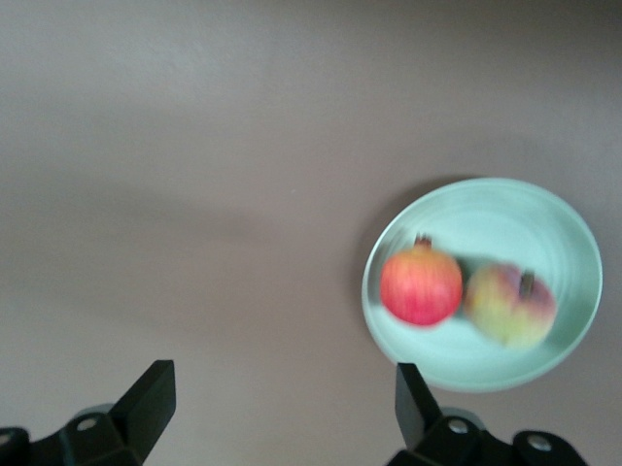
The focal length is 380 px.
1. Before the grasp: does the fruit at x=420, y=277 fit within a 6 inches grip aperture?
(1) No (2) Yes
(2)
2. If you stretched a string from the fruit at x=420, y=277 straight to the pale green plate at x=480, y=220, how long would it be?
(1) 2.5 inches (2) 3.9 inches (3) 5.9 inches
(2)
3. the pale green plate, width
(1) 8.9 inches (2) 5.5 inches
(1)
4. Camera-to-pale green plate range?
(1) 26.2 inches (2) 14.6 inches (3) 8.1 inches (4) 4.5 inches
(2)
